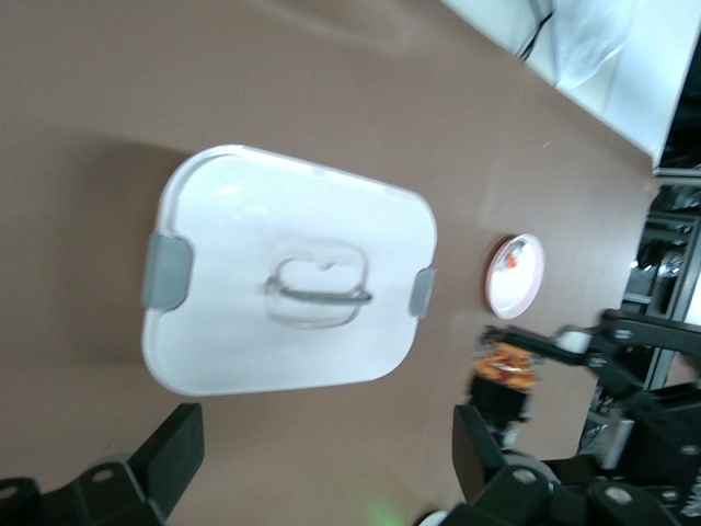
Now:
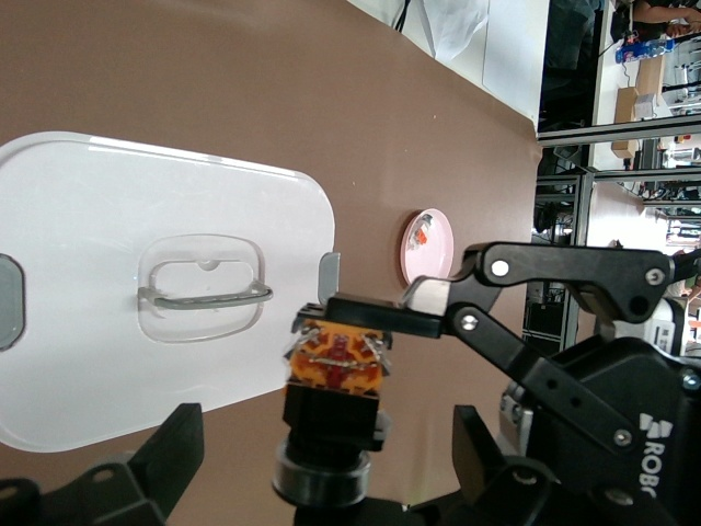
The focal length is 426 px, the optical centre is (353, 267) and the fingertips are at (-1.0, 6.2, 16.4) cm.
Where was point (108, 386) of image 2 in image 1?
[233, 352]
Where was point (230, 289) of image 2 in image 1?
[337, 289]
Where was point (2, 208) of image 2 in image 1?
[189, 203]
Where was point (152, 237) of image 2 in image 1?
[285, 237]
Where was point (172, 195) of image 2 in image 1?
[306, 204]
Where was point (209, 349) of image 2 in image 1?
[311, 336]
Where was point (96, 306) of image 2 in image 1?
[236, 287]
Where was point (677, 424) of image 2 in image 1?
out of view
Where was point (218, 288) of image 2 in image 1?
[328, 287]
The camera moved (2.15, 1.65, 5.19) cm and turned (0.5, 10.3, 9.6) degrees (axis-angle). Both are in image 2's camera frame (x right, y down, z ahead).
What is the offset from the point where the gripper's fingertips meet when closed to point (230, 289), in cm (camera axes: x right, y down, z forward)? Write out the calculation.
In image 1: (337, 289)
Lens distortion: small
Corrected for the turn = (337, 289) rotated by (-0.5, -10.3, -9.6) degrees = (264, 302)
Shift in x = 264 - 230 = 34 px
Pixels from centre = 264 - 353 = -89 px
Depth = (focal length × move right - pixels from centre × move ahead) / shift = (426 × 2.15 - (-89) × 5.19) / 34 = (915.9 - (-461.91)) / 34 = 1377.81 / 34 = 40.5 cm
Right of the camera = (x - centre x) × depth / focal length = (230 - 353) × 40.5 / 426 = -11.7 cm
Down from the camera = (y - centre y) × depth / focal length = (289 - 267) × 40.5 / 426 = 2.1 cm
Offset = (right, down, depth) - fingertips = (-11.7, 2.1, 40.5) - (-1.0, 6.2, 16.4) = (-10.7, -4.1, 24.1) cm
Would the fingertips close on that exact spot? no
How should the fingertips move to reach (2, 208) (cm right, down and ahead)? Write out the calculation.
In image 1: (189, 203)
Lens distortion: small
Corrected for the turn = (189, 203) rotated by (-0.5, -10.3, -9.6) degrees = (85, 239)
Shift in x = 85 - 2 = 83 px
Pixels from centre = 85 - 353 = -268 px
Depth = (focal length × move right - pixels from centre × move ahead) / shift = (426 × 2.15 - (-268) × 5.19) / 83 = (915.9 - (-1390.92)) / 83 = 2306.82 / 83 = 27.8 cm
Right of the camera ≈ -23.2 cm
Down from the camera ≈ -3.9 cm
Offset = (right, down, depth) - fingertips = (-23.2, -3.9, 27.8) - (-1.0, 6.2, 16.4) = (-22.2, -10.1, 11.4) cm
Would the fingertips close on that exact spot? no
